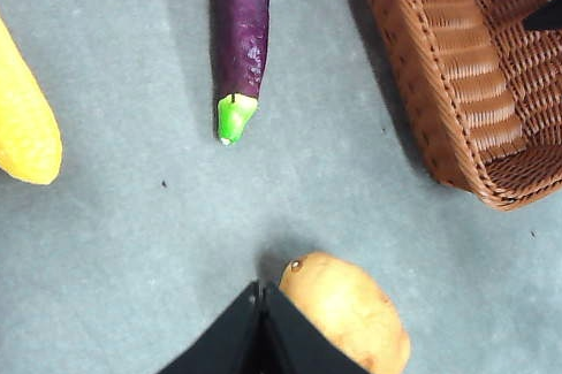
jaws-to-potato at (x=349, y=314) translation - 4.9 centimetres to the right / 9.1 centimetres down / 13.1 centimetres forward.
